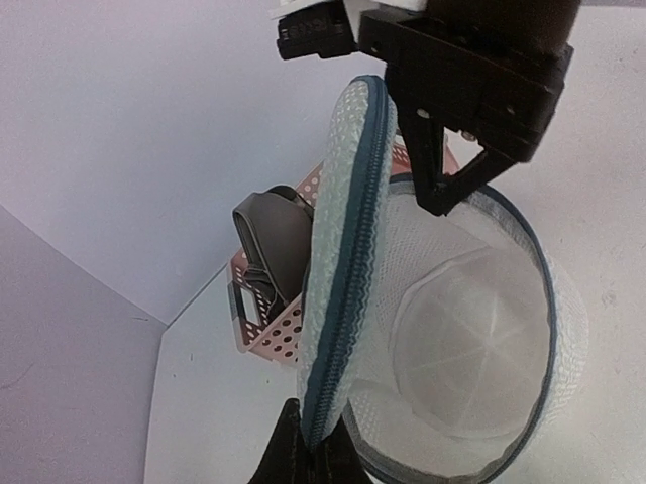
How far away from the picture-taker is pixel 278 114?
671 mm

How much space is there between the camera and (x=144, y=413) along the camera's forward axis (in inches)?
22.43

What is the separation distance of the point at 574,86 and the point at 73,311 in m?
0.956

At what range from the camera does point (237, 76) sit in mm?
620

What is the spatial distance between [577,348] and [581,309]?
3.0 cm

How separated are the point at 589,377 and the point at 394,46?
0.747ft

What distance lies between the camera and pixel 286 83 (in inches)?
25.42

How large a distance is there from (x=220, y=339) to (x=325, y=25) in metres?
0.520

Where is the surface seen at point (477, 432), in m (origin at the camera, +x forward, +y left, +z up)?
(0.191, -0.111, -0.133)

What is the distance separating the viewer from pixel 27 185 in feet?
1.974

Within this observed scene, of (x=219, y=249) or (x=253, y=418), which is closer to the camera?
(x=253, y=418)

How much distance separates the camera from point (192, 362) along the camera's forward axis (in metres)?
0.577

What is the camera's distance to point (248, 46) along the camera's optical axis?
598 millimetres

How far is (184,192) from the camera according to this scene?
2.301 ft

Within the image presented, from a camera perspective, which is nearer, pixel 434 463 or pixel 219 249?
pixel 434 463

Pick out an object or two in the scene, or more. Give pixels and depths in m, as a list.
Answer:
- grey garment [274,237]: 0.382 m
- bag [474,344]: 0.221 m

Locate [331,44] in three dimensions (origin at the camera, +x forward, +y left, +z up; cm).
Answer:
(14.4, -0.8, 9.0)

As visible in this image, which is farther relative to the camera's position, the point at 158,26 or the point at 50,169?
the point at 50,169
